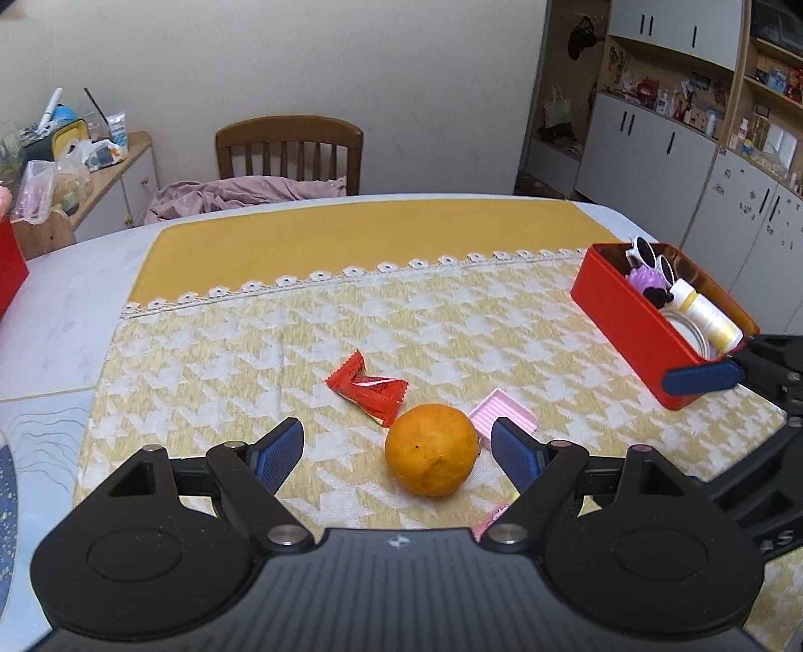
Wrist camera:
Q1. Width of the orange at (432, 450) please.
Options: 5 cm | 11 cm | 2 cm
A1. 5 cm

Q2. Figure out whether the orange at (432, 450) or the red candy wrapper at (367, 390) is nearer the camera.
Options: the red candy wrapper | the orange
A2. the orange

